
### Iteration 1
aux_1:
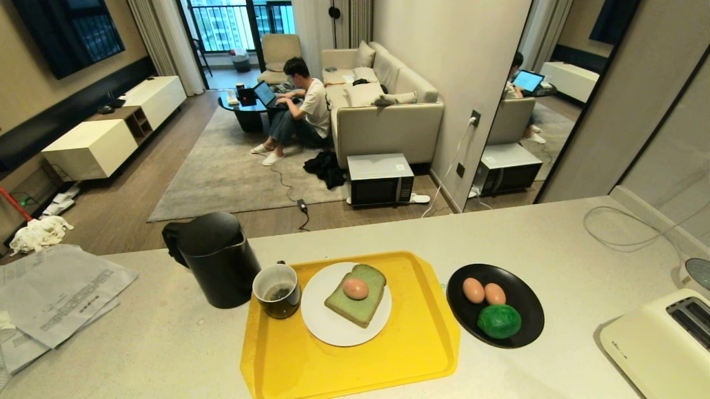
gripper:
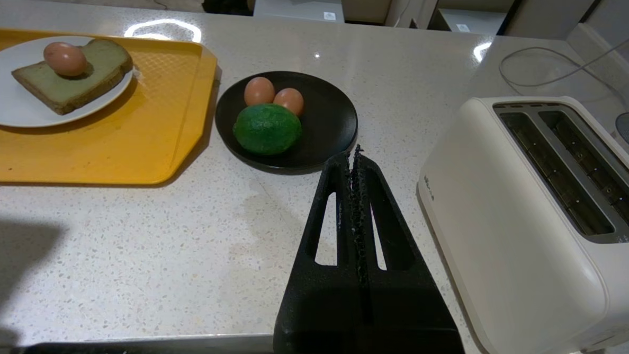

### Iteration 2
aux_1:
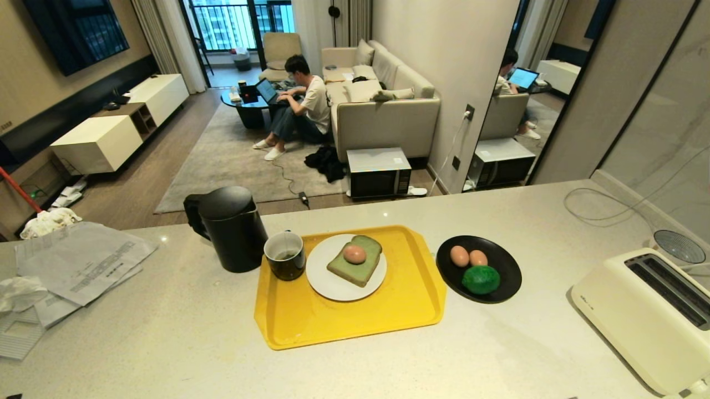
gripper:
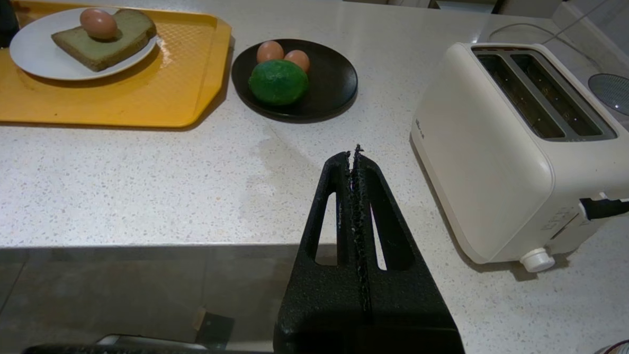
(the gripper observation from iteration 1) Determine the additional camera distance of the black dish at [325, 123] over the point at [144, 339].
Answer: 188 millimeters.
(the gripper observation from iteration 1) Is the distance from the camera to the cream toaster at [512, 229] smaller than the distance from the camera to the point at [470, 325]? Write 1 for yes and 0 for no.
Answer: 1
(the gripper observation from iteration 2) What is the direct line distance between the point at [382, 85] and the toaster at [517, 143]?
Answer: 314 millimeters.
